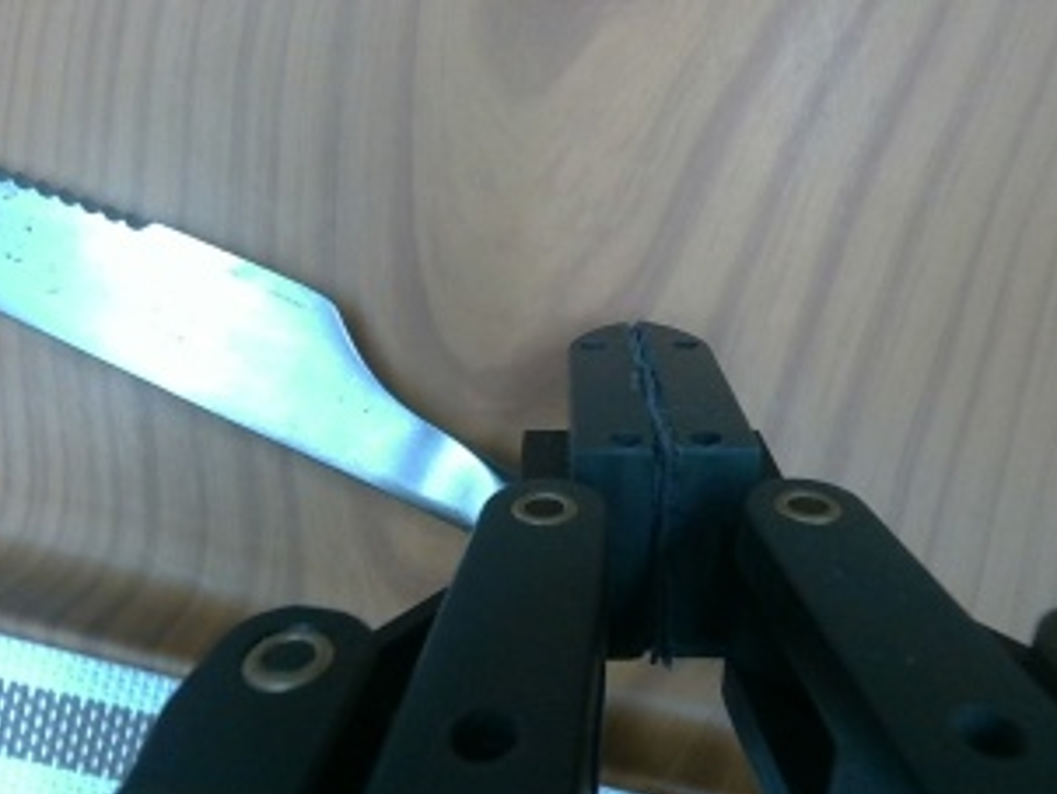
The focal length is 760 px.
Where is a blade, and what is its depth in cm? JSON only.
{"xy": [155, 302], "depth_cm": 10.5}
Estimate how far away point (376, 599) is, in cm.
11.1
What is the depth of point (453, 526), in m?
0.112
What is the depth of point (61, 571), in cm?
10.5
